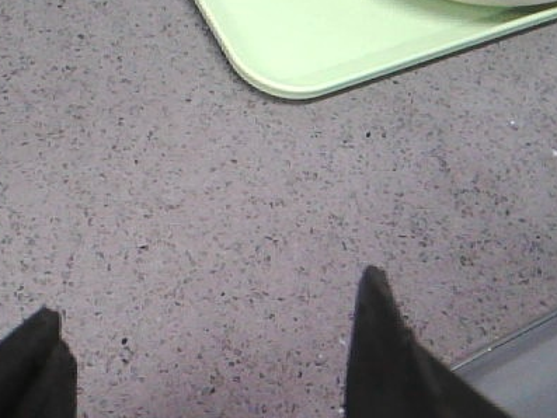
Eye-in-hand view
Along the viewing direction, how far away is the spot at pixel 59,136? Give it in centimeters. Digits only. 30.9
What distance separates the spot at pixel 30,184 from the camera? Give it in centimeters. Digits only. 29.5
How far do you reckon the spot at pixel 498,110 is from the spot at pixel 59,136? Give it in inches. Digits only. 8.7
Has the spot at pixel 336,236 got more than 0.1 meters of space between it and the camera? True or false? True
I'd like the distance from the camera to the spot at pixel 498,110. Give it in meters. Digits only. 0.365
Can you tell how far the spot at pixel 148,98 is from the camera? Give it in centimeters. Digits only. 32.9
